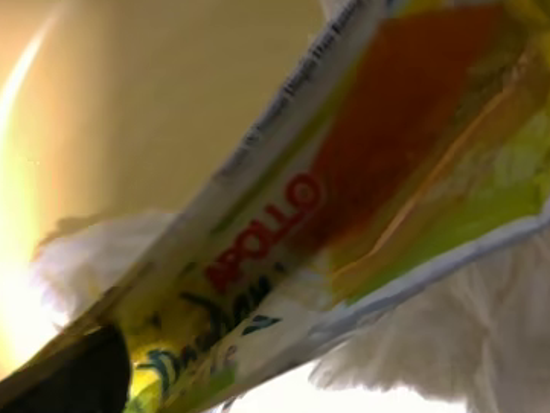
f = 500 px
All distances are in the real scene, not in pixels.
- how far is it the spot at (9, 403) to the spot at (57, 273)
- approximately 6.5cm
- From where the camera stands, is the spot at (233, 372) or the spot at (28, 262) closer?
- the spot at (233, 372)
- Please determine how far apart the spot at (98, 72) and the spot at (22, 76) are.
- approximately 1.9cm
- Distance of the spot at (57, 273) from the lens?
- approximately 14.0cm
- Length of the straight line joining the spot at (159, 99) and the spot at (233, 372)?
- approximately 6.8cm
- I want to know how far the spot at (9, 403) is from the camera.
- approximately 7.8cm
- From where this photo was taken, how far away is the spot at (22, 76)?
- approximately 13.0cm
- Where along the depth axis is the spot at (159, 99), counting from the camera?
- approximately 12.6cm
